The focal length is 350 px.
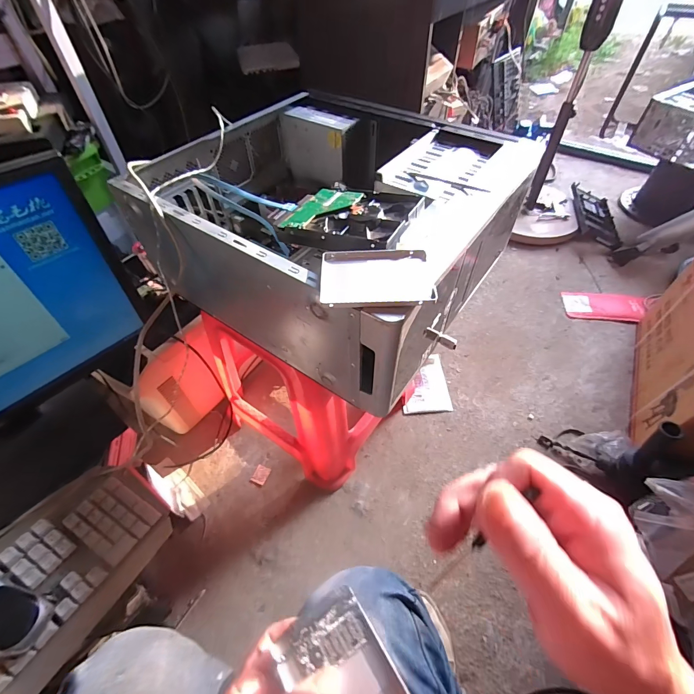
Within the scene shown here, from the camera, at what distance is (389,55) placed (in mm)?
982

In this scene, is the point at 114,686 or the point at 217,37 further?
the point at 217,37

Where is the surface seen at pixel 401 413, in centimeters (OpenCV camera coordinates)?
(14.7, 17.9, 94.6)

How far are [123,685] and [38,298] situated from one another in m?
0.463

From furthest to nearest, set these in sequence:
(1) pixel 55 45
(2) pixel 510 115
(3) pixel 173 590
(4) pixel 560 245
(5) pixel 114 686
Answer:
(2) pixel 510 115 > (4) pixel 560 245 > (1) pixel 55 45 > (3) pixel 173 590 > (5) pixel 114 686

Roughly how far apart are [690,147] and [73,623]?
2.098 m

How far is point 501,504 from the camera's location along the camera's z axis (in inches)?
6.43

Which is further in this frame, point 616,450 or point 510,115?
point 510,115

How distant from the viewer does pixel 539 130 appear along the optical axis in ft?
4.905

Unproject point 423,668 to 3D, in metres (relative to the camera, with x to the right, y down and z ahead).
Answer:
(0.067, 0.280, 0.307)

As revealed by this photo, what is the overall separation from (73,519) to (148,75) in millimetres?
1372

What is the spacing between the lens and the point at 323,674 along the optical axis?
24.6 cm

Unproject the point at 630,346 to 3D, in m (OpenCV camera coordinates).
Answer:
(0.860, -0.001, 1.069)

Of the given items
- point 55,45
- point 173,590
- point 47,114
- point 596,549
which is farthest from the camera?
point 47,114

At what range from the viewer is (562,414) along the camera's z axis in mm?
930

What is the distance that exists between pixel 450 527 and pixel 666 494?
0.585 metres

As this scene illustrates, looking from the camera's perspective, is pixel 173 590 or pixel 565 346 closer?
pixel 173 590

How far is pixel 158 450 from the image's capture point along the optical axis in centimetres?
88.1

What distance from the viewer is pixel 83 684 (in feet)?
0.949

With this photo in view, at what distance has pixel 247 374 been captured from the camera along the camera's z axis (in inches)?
38.83

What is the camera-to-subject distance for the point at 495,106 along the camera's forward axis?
1.560 m

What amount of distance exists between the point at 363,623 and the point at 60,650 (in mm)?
389

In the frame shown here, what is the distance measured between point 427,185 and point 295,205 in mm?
175
